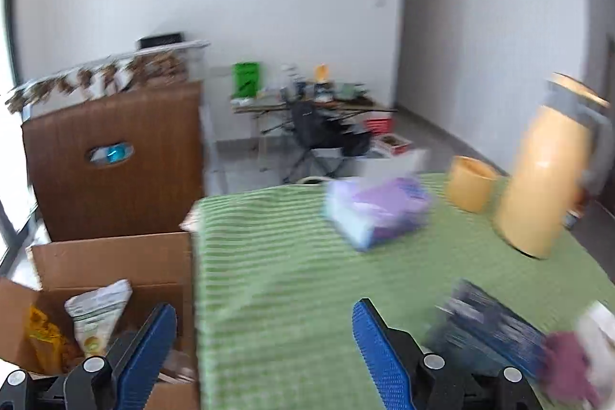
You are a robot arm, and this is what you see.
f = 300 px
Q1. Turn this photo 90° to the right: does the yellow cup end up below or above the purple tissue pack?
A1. Below

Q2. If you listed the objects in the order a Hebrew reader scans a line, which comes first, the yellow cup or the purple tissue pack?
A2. The yellow cup

